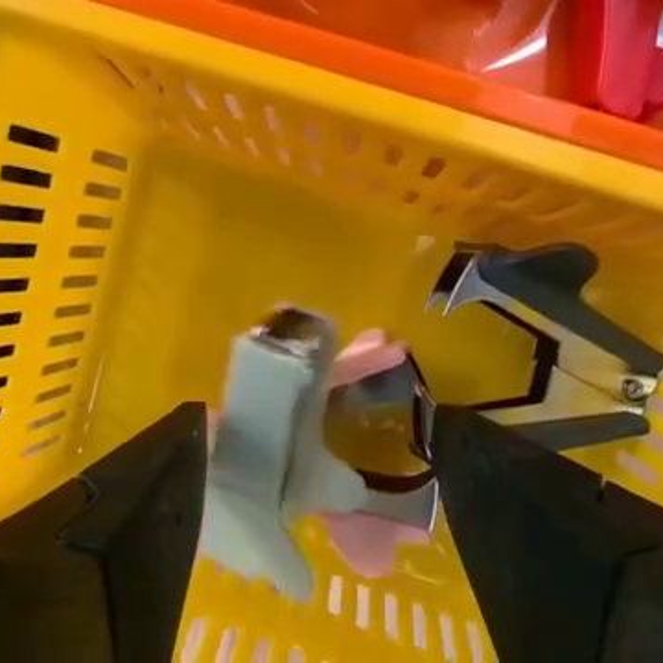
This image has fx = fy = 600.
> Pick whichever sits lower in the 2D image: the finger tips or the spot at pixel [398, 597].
the spot at pixel [398, 597]
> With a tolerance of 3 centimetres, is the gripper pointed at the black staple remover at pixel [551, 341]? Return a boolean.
false
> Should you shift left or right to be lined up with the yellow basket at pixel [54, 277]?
left
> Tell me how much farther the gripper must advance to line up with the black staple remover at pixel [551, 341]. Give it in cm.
around 2.1 centimetres
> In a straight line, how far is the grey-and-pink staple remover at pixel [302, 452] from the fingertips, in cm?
around 1.0 centimetres
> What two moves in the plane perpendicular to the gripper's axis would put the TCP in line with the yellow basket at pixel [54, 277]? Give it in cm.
left by 5.5 centimetres, up by 2.6 centimetres
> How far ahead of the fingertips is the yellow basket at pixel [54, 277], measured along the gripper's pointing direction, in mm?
around 19 millimetres
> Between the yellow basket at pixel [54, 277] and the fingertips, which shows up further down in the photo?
the fingertips
